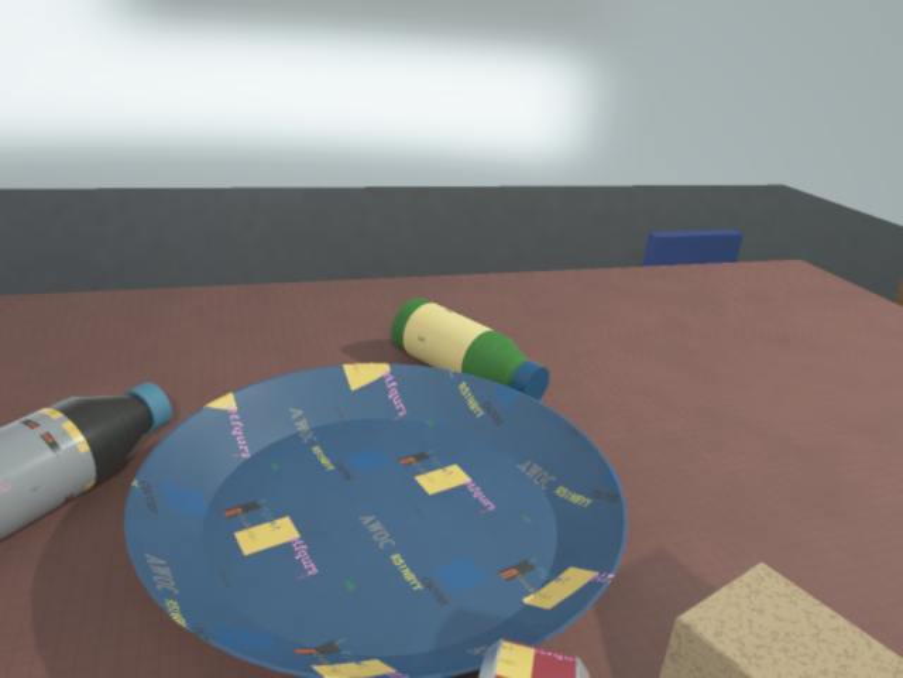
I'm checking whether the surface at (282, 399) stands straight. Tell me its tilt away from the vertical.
52 deg
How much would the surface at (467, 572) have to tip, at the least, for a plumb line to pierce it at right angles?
0 deg
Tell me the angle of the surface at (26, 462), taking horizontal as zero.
47 deg
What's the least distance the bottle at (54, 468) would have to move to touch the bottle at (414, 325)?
19.3 centimeters
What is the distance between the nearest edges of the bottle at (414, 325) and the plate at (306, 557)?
1.7 centimeters
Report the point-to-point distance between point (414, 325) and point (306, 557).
24.0 centimeters
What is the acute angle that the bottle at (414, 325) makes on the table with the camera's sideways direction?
45 deg
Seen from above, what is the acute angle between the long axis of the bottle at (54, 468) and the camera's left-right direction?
61 deg
